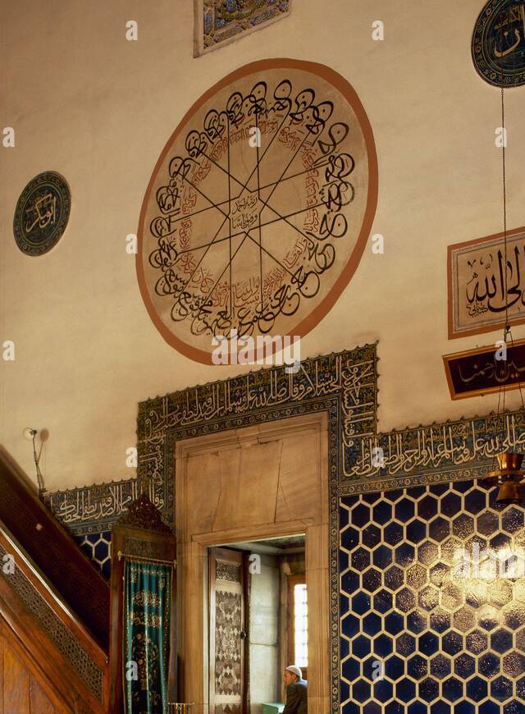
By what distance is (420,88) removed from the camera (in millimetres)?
6805

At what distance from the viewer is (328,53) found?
7343 millimetres

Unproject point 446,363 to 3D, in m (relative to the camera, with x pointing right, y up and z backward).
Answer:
(0.97, -0.04, -6.18)

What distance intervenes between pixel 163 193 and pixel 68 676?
328 cm

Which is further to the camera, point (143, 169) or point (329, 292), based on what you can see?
point (143, 169)

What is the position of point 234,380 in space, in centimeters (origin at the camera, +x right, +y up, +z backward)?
(-18, -15, -731)

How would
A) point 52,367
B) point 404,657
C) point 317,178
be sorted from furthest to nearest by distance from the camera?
point 52,367
point 317,178
point 404,657

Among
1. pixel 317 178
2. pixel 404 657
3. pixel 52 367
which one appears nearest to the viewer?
pixel 404 657

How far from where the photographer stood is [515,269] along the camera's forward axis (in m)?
6.12

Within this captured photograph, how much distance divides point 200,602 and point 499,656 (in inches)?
85.8

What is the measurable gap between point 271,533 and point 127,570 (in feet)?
2.91

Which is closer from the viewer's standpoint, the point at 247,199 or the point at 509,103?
the point at 509,103

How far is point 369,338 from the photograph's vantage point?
22.0ft

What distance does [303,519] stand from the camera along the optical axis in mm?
6786

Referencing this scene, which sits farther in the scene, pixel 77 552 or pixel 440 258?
pixel 77 552

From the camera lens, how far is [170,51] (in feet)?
27.3

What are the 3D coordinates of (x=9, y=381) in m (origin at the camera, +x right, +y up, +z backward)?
(-1.91, -0.18, -8.85)

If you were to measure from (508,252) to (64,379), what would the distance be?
11.8 ft

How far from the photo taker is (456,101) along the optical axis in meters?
6.62

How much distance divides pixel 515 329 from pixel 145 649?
286cm

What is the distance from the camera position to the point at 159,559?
23.6 ft

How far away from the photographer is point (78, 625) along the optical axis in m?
6.86

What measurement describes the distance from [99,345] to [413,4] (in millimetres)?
3110
